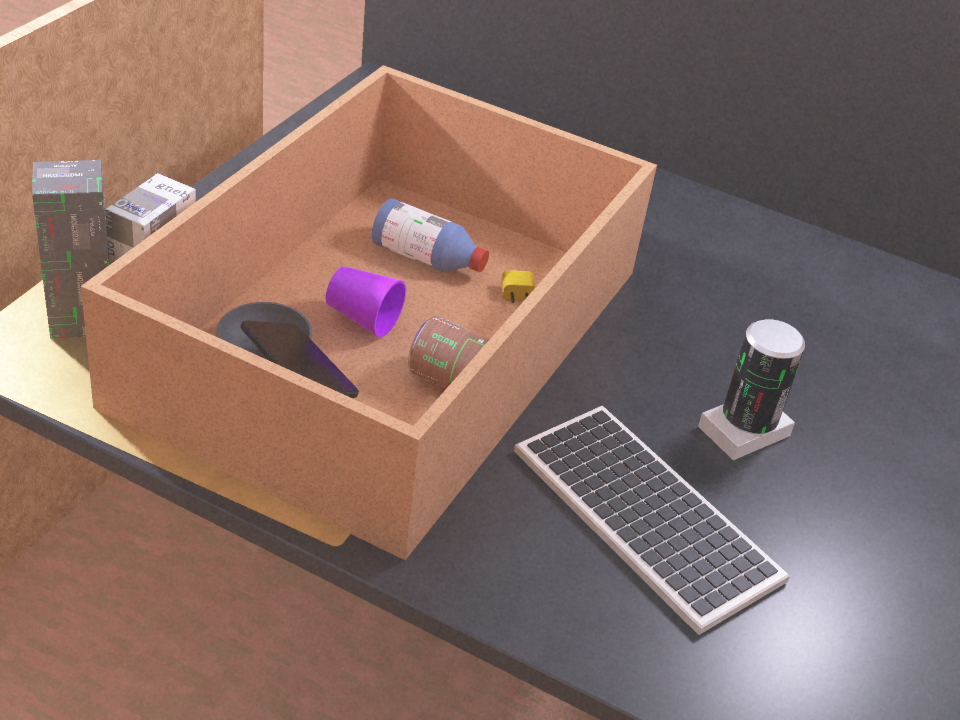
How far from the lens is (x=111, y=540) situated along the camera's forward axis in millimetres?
2260

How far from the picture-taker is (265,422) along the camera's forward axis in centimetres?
135.4

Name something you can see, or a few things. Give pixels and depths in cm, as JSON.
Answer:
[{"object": "box", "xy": [69, 237], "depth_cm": 148.1}, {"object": "can", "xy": [763, 376], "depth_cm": 148.1}]

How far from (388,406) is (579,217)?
40.8 centimetres

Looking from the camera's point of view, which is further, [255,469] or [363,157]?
[363,157]

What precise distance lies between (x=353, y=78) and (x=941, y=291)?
3.085ft

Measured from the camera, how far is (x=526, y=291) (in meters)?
1.703

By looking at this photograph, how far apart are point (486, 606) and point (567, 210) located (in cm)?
62.9

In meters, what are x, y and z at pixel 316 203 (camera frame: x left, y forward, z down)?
(0.213, 1.750, -0.204)

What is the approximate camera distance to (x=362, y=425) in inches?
50.60

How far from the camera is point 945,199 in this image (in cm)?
181.7

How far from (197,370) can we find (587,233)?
18.83 inches

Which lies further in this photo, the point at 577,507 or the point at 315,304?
the point at 315,304

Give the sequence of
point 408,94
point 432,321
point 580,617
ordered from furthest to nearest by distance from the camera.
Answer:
point 408,94
point 432,321
point 580,617

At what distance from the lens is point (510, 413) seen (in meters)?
1.513

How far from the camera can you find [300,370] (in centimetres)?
146.3

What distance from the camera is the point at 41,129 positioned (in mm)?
1847

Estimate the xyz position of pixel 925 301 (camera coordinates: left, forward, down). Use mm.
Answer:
(-603, 1819, -79)
